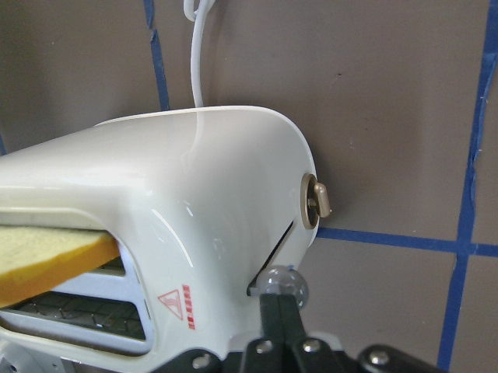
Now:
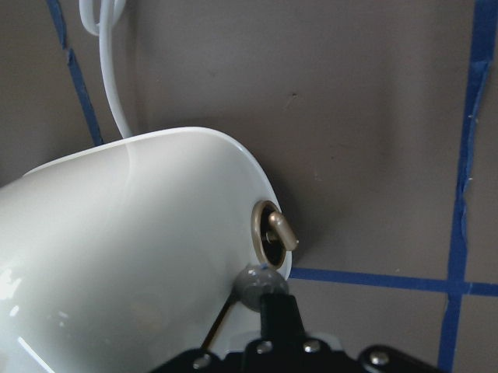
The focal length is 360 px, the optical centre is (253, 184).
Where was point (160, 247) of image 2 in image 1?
[241, 165]
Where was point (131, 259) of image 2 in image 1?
[223, 167]
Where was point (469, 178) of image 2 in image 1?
[479, 149]
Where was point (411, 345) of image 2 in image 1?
[421, 303]
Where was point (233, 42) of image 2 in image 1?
[293, 30]
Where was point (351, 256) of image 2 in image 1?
[374, 218]
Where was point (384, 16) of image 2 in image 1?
[418, 14]
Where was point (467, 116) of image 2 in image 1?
[479, 97]
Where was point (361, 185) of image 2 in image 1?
[388, 153]
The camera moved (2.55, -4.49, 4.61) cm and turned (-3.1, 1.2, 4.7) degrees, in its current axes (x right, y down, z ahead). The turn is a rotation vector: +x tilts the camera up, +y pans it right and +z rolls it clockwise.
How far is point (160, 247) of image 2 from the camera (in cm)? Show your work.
Match in image 1: (241, 165)
Lens distortion: small
Corrected for the turn = (241, 165) rotated by (3.1, -1.2, -4.7) degrees = (231, 147)
Shift in y = 147 - 247 = -100 px
Pixels from centre = 147 - 184 = -37 px
Depth = (focal length * move down - pixels from centre * move ahead) / shift = (360 * (-4.49) - (-37) * 4.61) / (-100) = (-1616.4 - (-170.57)) / (-100) = -1445.83 / (-100) = 14.5 cm
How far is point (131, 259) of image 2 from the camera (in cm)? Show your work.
Match in image 1: (223, 167)
Lens distortion: small
Corrected for the turn = (223, 167) rotated by (3.1, -1.2, -4.7) degrees = (213, 150)
Shift in y = 150 - 259 = -109 px
Pixels from centre = 150 - 184 = -34 px
Depth = (focal length * move down - pixels from centre * move ahead) / shift = (360 * (-4.49) - (-34) * 4.61) / (-109) = (-1616.4 - (-156.74)) / (-109) = -1459.66 / (-109) = 13.4 cm
